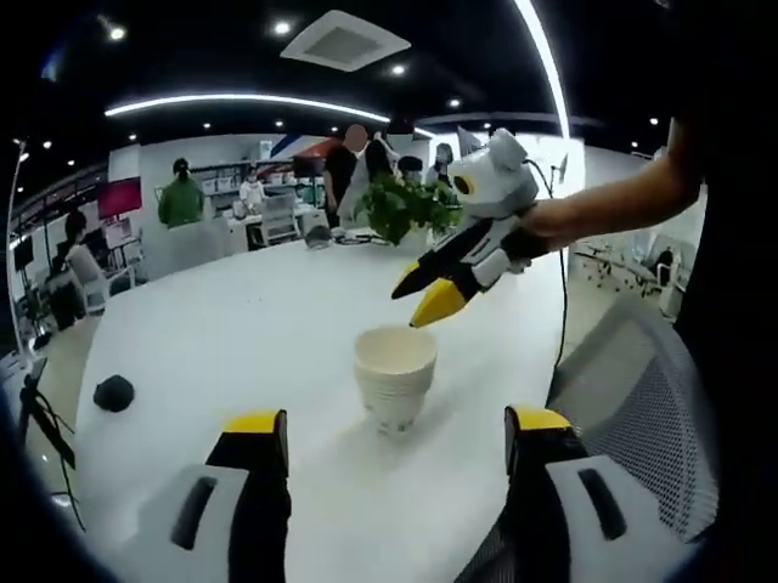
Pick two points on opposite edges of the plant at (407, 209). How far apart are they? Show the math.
Physical span ≈ 18.9 cm
Edges: (403, 236), (412, 183)
Apparent span = √((412 - 403)² + (236 - 183)²) = 54 px
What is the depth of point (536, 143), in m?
4.309
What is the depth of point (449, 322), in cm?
47.9
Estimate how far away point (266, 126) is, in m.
4.282
